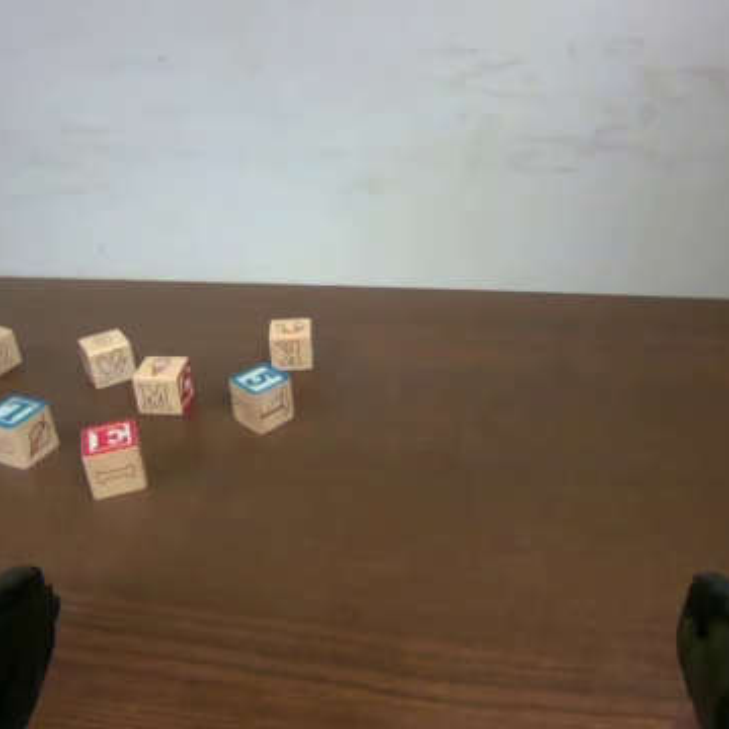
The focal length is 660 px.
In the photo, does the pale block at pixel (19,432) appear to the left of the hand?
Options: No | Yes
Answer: Yes
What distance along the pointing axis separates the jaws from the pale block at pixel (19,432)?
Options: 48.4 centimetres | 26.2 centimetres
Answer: 26.2 centimetres
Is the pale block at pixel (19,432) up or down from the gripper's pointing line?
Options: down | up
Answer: down
